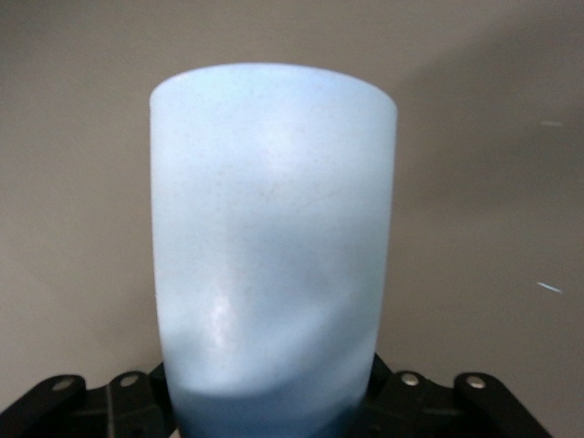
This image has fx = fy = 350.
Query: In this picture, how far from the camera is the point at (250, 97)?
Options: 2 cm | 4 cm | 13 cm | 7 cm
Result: 7 cm
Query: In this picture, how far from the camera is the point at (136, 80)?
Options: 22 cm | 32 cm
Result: 32 cm
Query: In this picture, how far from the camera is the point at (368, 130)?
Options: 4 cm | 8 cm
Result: 8 cm
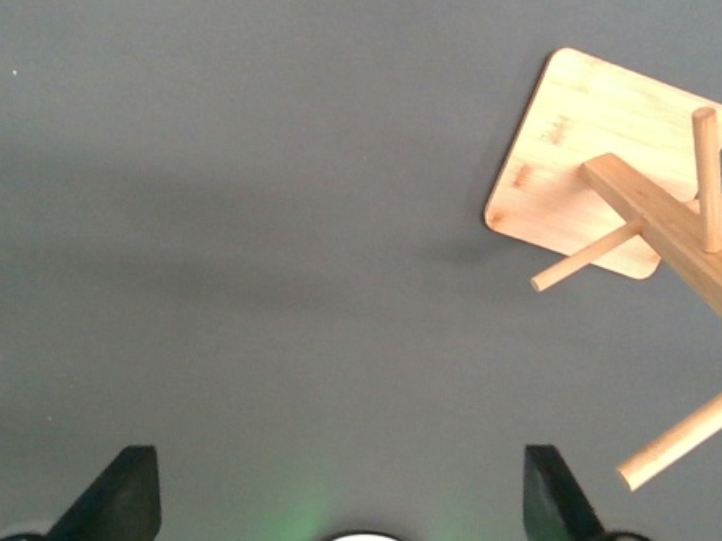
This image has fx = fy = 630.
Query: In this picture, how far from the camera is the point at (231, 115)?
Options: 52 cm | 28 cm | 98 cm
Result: 52 cm
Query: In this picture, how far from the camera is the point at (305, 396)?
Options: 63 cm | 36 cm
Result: 63 cm
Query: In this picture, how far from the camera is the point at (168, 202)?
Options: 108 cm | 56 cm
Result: 56 cm
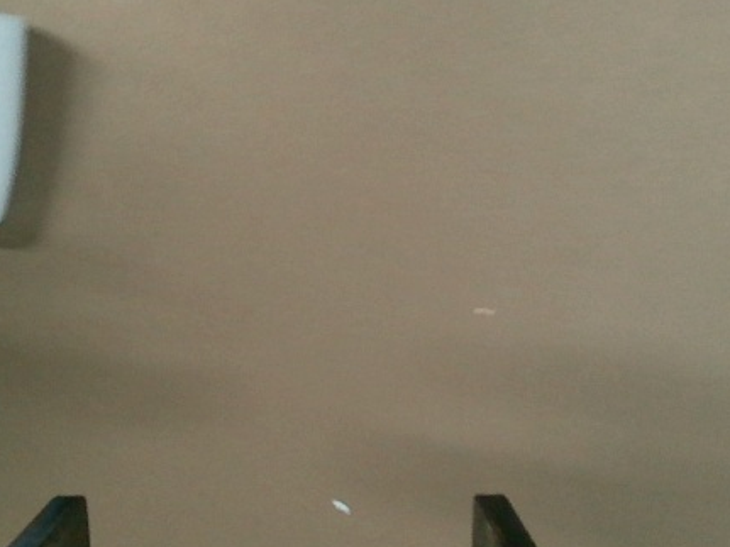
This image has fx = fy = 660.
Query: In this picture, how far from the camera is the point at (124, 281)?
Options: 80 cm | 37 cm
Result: 37 cm
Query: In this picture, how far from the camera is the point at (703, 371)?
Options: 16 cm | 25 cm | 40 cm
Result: 40 cm
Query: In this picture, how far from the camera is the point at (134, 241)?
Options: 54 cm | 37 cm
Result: 37 cm
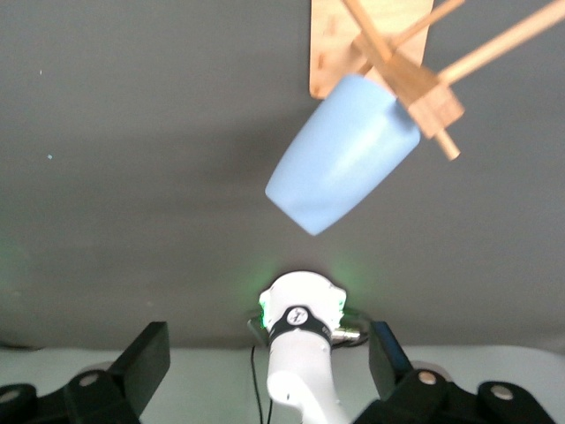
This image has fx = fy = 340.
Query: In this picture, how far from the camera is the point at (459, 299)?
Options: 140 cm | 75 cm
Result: 75 cm
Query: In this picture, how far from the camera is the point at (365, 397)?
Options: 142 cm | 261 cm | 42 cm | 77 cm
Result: 77 cm
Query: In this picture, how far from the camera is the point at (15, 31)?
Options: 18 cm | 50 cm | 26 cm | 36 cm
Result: 50 cm
